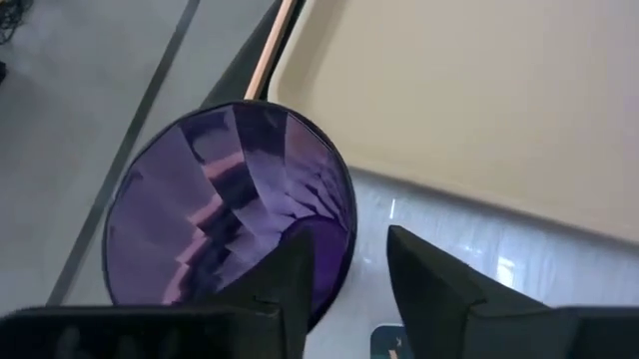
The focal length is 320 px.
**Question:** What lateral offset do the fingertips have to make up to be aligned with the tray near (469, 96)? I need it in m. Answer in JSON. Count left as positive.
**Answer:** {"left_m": -0.12}

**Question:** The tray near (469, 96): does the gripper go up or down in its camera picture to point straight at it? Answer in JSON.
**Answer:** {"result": "up"}

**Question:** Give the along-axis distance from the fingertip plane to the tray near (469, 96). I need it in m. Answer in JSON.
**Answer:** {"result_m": 0.20}

